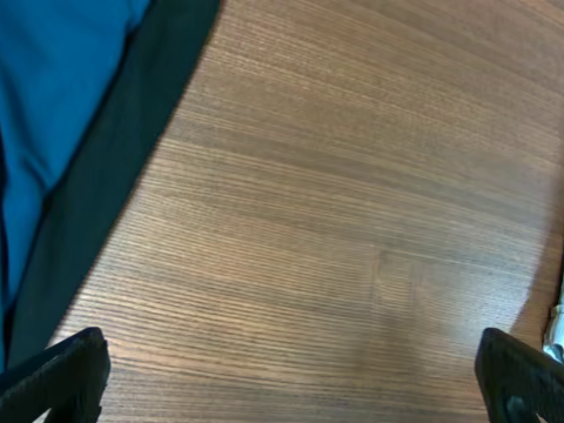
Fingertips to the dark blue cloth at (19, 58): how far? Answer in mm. 213
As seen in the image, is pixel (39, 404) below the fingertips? yes
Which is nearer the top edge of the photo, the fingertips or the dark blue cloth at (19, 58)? the dark blue cloth at (19, 58)
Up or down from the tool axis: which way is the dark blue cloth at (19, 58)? up
